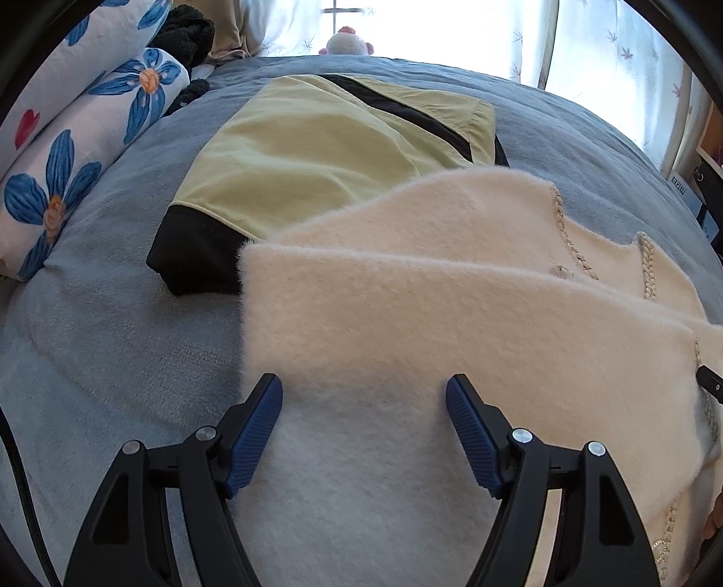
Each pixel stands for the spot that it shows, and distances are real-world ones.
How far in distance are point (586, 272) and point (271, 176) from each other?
25.2 centimetres

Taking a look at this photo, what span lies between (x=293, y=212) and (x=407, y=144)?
0.122 m

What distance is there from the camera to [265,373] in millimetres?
106

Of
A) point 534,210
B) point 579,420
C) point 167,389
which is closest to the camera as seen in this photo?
point 579,420

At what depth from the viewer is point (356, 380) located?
116 mm

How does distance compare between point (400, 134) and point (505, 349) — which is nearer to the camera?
point (505, 349)

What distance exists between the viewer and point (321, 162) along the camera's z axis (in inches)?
7.59

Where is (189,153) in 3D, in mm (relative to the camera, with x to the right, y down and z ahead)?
(-215, -179, 272)

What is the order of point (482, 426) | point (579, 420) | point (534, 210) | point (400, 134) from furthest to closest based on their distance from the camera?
point (400, 134)
point (534, 210)
point (579, 420)
point (482, 426)

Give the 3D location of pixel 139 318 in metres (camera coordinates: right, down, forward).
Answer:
(-0.154, 0.015, 0.149)

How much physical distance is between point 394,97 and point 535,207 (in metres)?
0.200

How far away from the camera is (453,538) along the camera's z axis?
0.079 m

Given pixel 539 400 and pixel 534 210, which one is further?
pixel 534 210

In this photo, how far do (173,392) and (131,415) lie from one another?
3.8 centimetres

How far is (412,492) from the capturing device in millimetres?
93

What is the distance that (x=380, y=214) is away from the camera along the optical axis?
0.163 m

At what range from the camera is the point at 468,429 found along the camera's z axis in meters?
0.083

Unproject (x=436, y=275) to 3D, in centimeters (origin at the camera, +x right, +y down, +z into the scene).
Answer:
(3.6, -0.9, 13.2)

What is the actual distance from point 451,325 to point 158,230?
191mm

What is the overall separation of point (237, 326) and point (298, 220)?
0.074 m

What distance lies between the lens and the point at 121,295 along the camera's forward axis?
159 millimetres

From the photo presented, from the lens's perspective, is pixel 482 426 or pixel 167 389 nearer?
pixel 482 426

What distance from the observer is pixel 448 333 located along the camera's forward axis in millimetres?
123
